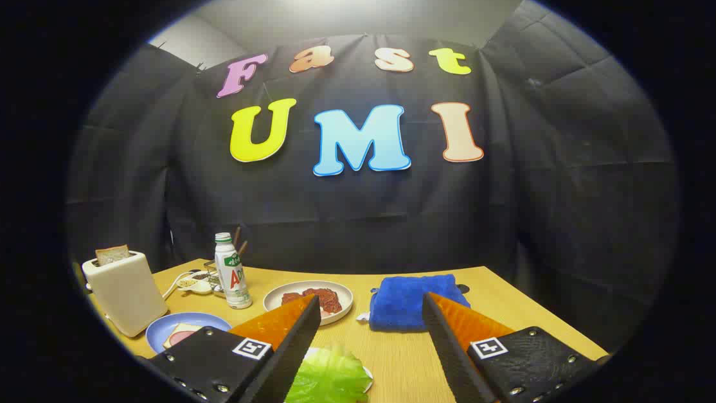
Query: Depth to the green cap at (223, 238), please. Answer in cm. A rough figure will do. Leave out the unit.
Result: 40
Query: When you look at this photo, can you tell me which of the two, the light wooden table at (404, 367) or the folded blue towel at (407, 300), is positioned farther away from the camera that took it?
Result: folded blue towel
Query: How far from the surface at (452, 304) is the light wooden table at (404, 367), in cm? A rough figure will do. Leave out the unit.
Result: 24
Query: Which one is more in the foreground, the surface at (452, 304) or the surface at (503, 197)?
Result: surface at (452, 304)
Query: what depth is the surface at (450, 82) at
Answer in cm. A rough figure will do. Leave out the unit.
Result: 74
